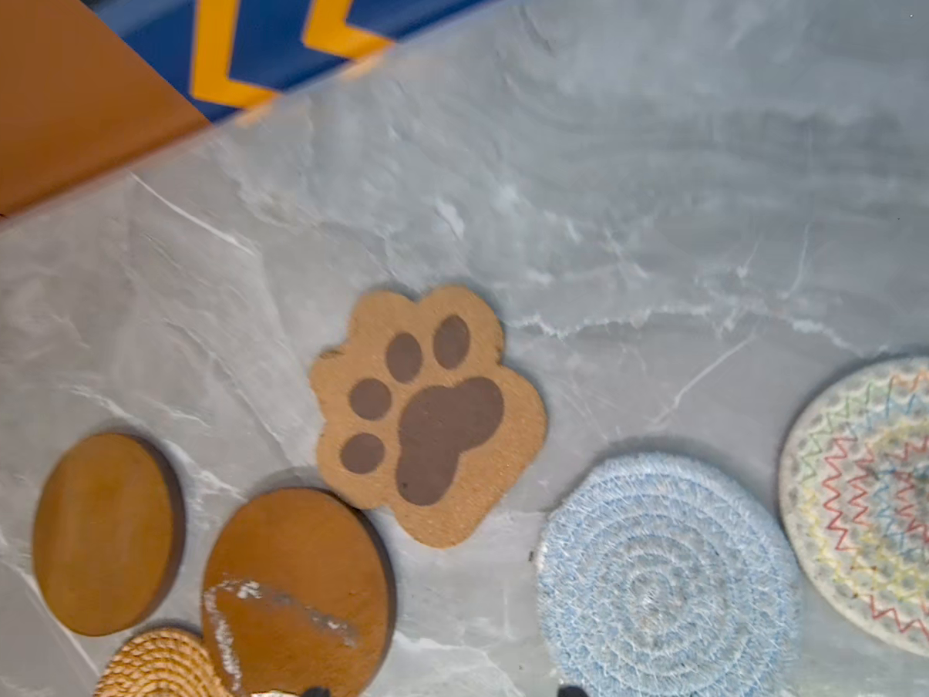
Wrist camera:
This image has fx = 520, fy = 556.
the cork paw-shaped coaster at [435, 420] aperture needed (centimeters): 11.3
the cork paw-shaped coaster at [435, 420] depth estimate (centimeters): 25.7
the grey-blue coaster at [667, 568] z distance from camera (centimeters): 21.7
